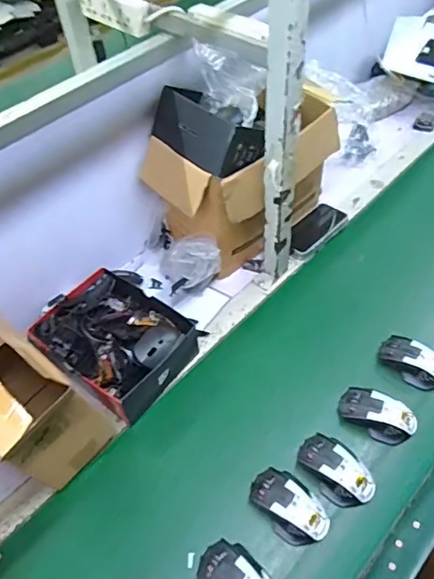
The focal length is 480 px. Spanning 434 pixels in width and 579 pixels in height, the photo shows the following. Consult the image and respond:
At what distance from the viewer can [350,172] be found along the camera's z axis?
119.4cm

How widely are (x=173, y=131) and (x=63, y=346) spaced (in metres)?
0.42

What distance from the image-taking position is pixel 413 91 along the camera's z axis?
1323mm

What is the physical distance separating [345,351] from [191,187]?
0.40 meters

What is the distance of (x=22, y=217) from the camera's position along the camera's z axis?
80.2cm

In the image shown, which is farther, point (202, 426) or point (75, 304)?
point (75, 304)

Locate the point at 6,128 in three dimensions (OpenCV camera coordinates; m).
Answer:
(-0.311, -0.237, 0.709)

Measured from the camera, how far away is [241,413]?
31.15 inches

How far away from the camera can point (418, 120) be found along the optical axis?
4.161 ft

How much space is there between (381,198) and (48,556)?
39.57 inches

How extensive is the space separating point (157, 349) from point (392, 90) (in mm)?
1001

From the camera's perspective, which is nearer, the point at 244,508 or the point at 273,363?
the point at 244,508

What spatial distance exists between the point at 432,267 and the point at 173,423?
621 mm

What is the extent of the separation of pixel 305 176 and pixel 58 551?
2.509 ft

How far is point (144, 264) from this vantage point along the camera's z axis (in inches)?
41.37

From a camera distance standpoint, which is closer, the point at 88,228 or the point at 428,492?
the point at 428,492

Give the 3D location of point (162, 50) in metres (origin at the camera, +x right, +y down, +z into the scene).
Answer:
(-0.094, -0.408, 0.828)

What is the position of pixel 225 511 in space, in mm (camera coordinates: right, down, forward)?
(12, 332, 712)

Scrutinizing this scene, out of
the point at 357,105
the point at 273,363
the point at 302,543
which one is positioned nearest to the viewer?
the point at 302,543

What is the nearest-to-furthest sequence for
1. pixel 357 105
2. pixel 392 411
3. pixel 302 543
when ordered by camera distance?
pixel 302 543, pixel 392 411, pixel 357 105

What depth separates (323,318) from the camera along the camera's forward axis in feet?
3.01

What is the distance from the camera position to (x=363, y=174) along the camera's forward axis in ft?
3.88

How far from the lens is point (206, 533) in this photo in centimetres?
69.9
